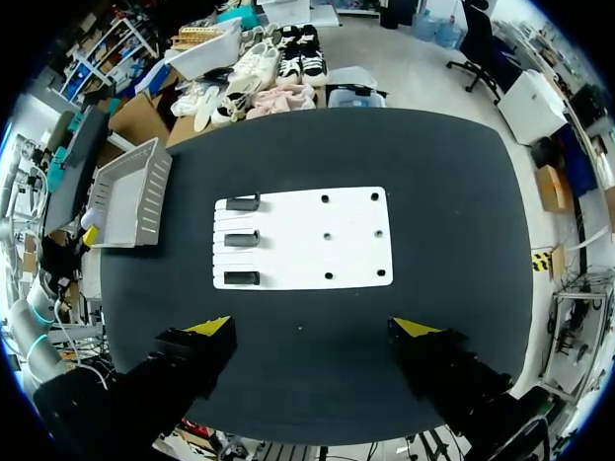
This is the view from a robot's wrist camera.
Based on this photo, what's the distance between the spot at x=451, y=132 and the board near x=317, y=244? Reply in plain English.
I get 382 millimetres.
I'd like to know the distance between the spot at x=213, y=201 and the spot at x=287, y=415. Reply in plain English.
Around 438 millimetres, point to point.
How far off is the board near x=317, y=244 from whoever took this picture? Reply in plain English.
The board near x=317, y=244 sits about 322 millimetres away.
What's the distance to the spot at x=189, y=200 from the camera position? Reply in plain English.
About 383 millimetres.
